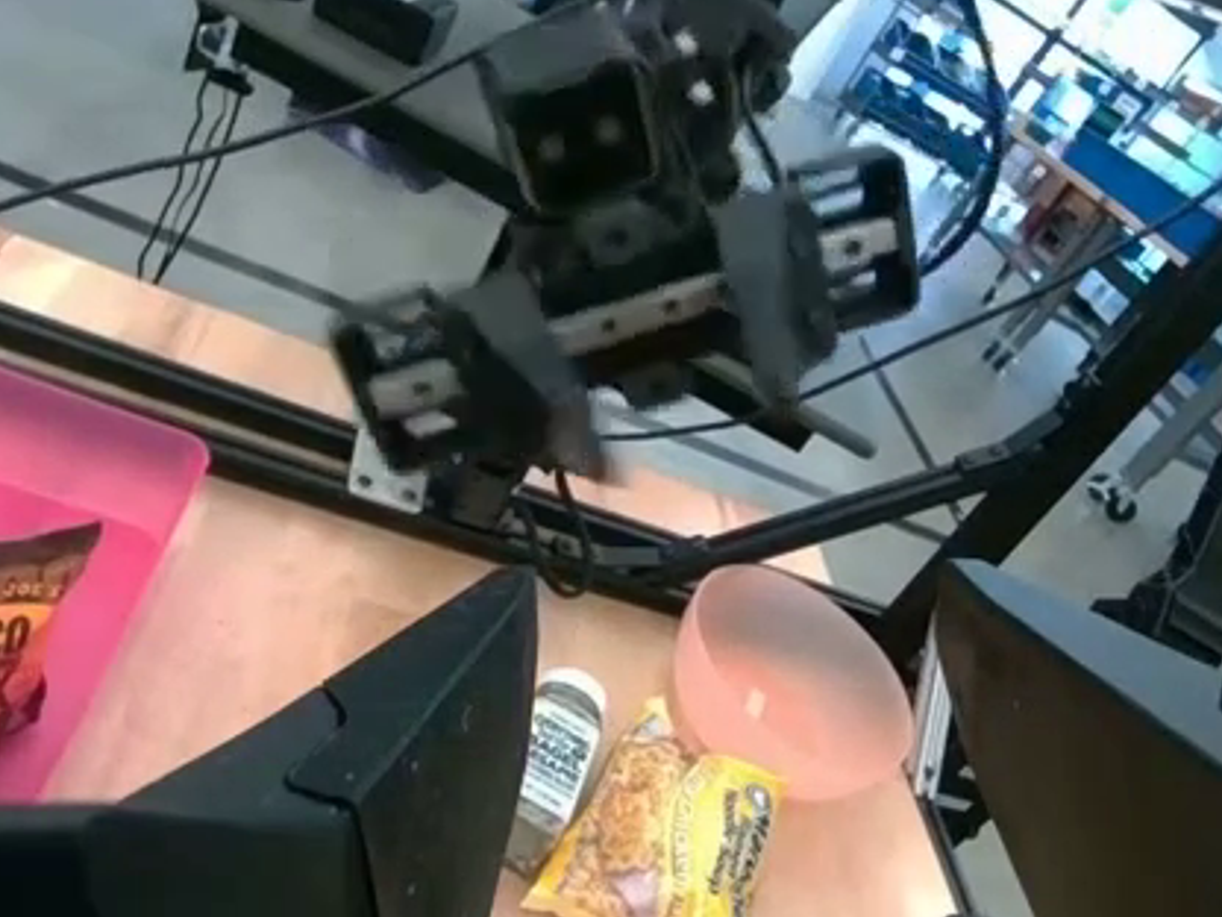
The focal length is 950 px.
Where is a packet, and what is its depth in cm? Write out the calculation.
Pixel: (650, 871)
Edges: (592, 803), (749, 895)
Span in pixels = sqrt((749 - 592)^2 + (895 - 803)^2) = 182 px
Actual span: about 9.3 cm
Distance from the camera = focal length * actual span / span in pixels = 950 * 9.3 / 182 = 48.5 cm
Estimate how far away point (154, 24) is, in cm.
309.2
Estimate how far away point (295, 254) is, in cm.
250.4
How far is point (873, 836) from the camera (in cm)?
63.1
